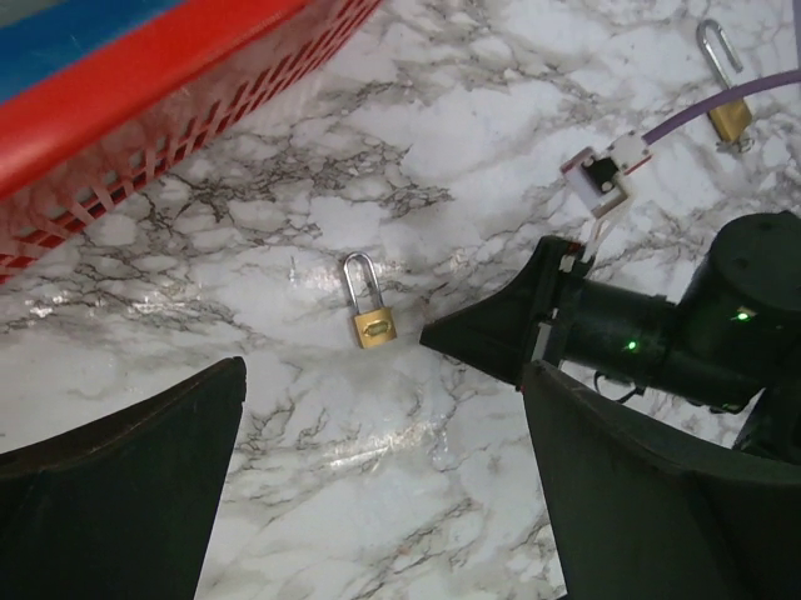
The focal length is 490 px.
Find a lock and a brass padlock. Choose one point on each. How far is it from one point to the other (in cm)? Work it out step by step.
Lock: pixel (730, 119), depth ≈ 56.3 cm
Brass padlock: pixel (373, 325), depth ≈ 37.8 cm
Gap in the image plane ≈ 46.4 cm
Depth gap = 56.3 − 37.8 = 18.5 cm
Total distance = √(gap in the image plane² + depth gap²) = √(46.4² + 18.5²) = 50.0 cm
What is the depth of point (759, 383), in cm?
26.3
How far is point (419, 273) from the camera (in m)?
0.407
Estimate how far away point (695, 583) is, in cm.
6.6
